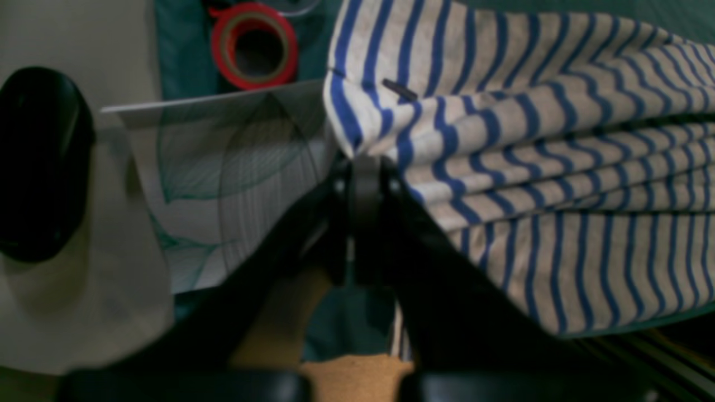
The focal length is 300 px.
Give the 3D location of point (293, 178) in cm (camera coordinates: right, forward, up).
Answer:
(-4.4, 19.2, 1.6)

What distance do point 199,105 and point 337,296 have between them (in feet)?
0.489

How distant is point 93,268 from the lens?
0.197 meters

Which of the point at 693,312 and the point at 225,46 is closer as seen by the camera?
the point at 225,46

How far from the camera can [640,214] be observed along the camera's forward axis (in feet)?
0.715

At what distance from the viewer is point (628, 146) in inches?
8.04

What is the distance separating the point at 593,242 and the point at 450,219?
0.113 meters

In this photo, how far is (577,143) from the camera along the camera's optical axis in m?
0.203

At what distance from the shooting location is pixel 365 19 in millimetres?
181

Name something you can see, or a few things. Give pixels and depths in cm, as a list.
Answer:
- red tape roll (254, 48): 19.2 cm
- T-shirt (558, 140): 20.3 cm

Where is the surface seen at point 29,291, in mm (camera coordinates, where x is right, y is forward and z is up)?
(-220, 196, -57)

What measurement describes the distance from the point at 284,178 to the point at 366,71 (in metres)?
0.082

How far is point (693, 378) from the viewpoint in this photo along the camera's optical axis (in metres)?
0.279

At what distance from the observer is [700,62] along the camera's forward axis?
20.7cm

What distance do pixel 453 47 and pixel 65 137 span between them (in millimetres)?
237

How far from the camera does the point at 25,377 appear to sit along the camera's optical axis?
20.2 centimetres
